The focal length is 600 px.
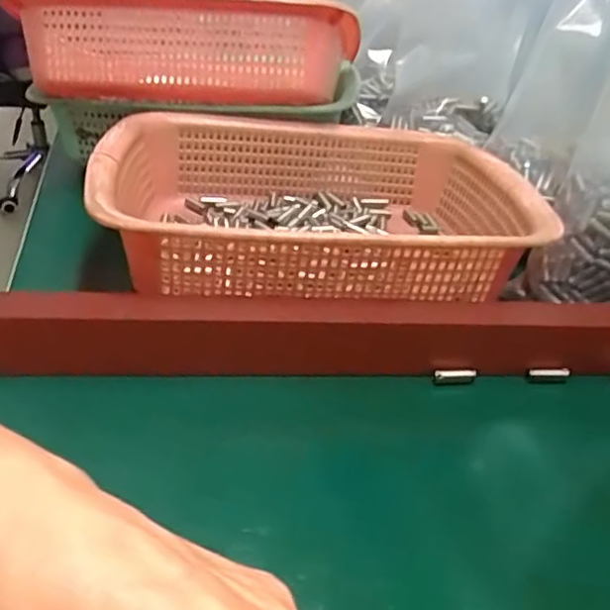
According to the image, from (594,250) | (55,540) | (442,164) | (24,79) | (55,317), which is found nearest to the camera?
(55,540)

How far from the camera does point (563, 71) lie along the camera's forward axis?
46.1 cm

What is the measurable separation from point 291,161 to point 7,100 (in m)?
1.96

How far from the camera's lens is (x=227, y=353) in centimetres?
33.0

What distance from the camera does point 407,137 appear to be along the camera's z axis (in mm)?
523

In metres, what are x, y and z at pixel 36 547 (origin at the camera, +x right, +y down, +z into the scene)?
(-0.067, 0.060, 0.149)

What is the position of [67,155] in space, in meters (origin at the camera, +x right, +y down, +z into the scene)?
(-0.216, -0.135, 0.547)

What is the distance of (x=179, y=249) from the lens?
1.114ft

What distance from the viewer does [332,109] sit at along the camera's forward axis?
0.51 meters

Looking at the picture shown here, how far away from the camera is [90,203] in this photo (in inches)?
12.97

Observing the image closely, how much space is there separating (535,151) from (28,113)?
7.046ft

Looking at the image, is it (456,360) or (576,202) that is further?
(576,202)

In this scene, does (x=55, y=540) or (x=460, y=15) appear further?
(x=460, y=15)

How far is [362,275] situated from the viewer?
368mm

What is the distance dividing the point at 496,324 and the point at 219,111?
297 millimetres

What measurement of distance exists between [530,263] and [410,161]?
0.16m

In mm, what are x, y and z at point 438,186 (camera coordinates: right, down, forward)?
(117, -104, 529)

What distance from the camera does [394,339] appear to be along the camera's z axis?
13.21 inches

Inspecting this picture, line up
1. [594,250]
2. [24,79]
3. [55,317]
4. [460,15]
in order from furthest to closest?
[24,79] → [460,15] → [594,250] → [55,317]

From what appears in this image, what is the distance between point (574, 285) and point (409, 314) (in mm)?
136

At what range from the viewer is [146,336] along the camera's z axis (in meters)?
0.32

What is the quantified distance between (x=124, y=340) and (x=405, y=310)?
0.505ft

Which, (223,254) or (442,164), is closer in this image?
(223,254)
